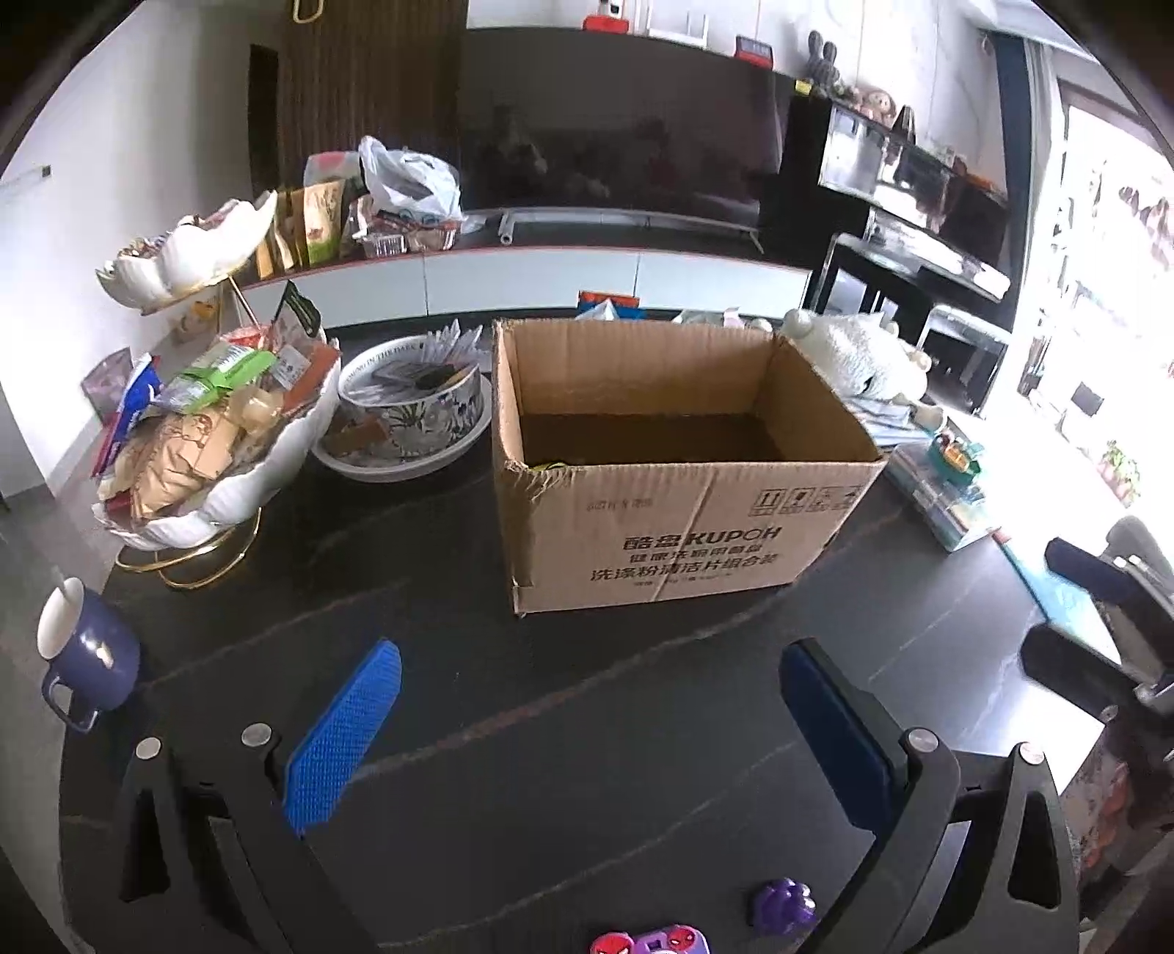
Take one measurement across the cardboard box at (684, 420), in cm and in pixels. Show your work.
Physical size: about 20.2 cm
Edge pixels: (676, 325), (700, 594)
Size in pixels = sqrt((700 - 676)^2 + (594 - 325)^2) = 270 px
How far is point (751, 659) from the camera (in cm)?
30.7
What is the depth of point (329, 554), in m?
0.339
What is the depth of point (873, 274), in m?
1.493
